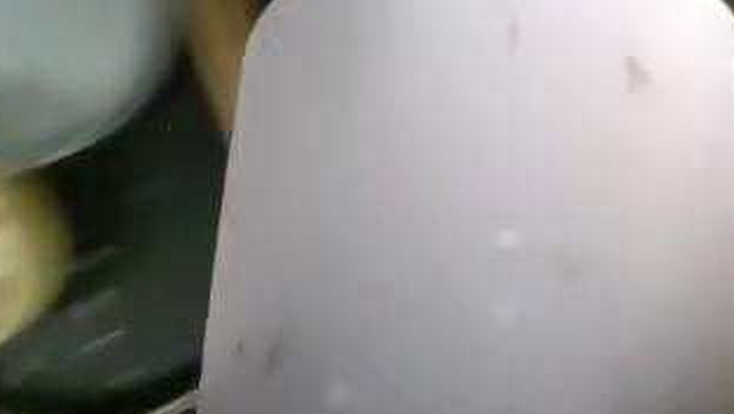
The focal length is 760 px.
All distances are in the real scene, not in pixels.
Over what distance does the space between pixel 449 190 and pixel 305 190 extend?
0.046 ft

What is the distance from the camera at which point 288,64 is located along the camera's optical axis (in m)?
0.078

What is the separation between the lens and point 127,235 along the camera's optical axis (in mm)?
414

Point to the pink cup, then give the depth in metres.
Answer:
(494,228), 0.061 metres

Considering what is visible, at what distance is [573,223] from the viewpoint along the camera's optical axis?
0.201 ft

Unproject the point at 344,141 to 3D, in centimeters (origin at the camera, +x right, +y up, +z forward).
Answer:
(-0.2, 0.6, 6.8)

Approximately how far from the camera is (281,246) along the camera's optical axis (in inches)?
2.72

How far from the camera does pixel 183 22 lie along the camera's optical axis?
381 millimetres

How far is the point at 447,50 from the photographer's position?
0.221ft

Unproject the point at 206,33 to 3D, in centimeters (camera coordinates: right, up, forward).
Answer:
(-7.6, 8.3, 37.4)

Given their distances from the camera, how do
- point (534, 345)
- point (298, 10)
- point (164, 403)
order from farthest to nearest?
point (164, 403)
point (298, 10)
point (534, 345)

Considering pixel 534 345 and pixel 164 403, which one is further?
pixel 164 403

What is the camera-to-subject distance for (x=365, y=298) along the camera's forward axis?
62mm

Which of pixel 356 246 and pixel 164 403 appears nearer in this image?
pixel 356 246

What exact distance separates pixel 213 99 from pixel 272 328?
331 millimetres

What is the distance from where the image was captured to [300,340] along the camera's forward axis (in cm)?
6.4

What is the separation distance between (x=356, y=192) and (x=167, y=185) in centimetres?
35.0

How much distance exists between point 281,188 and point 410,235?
1.5 cm
